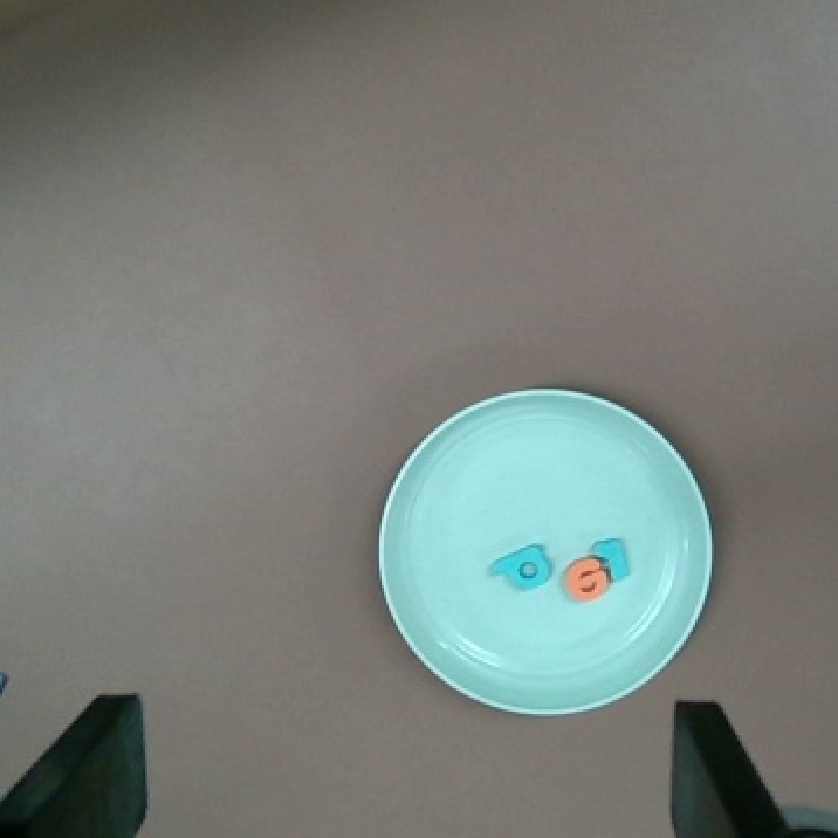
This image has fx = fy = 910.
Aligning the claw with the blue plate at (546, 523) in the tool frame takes 58 millimeters right and 67 millimeters down.
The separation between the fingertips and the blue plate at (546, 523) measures 403 millimeters.
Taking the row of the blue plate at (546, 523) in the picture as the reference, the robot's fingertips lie below it.
